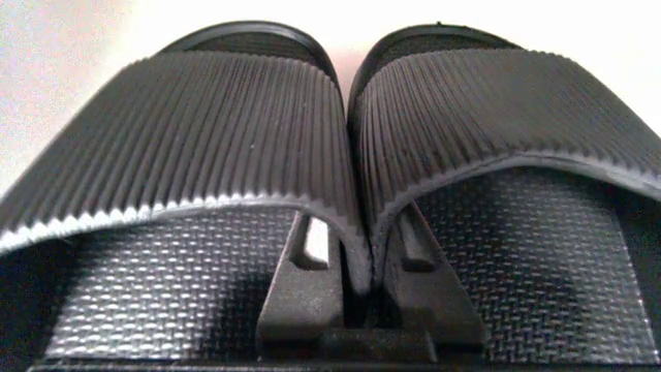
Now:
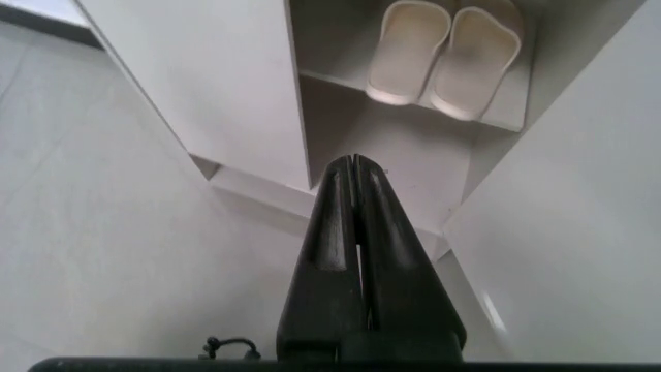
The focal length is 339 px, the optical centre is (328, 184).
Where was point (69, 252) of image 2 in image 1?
out of view
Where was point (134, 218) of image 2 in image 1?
out of view
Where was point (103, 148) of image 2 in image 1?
out of view
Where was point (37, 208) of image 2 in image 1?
out of view
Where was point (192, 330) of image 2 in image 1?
out of view
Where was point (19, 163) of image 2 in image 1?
out of view
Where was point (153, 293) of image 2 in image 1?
out of view
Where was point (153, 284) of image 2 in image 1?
out of view
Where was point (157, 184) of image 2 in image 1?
out of view
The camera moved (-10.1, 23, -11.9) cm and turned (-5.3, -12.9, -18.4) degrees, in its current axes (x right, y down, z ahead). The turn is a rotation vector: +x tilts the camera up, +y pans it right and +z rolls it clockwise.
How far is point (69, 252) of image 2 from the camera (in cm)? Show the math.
In image 1: out of view, so can't triangulate
Estimated depth ≈ 80.4 cm
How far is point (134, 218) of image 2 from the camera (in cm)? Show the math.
In image 1: out of view, so can't triangulate
Estimated depth ≈ 81.4 cm
